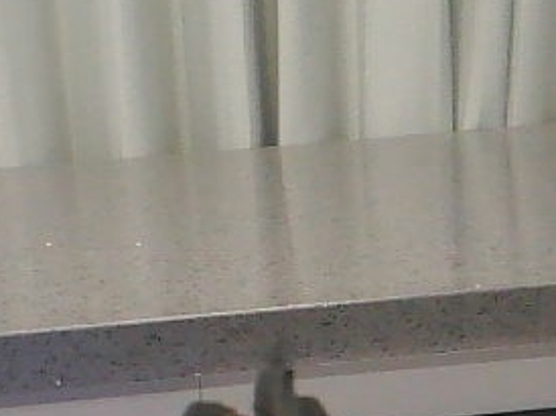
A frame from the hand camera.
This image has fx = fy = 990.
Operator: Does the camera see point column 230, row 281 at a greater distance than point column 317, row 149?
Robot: nope
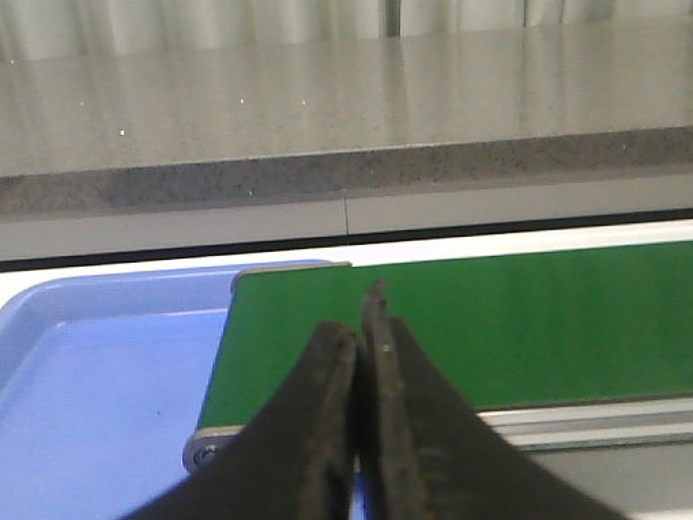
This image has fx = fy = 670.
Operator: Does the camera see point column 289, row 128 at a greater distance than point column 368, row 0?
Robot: nope
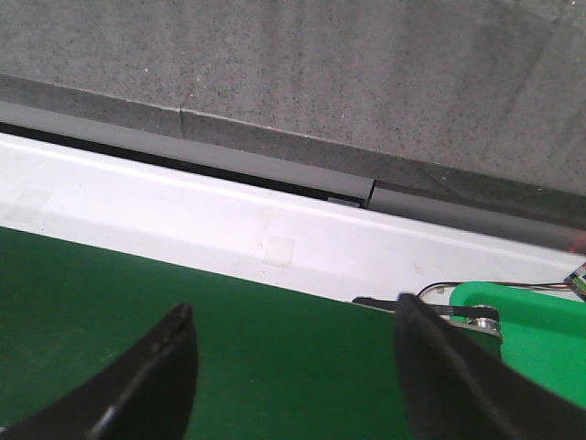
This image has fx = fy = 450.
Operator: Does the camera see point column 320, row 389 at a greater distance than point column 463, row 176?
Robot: nope
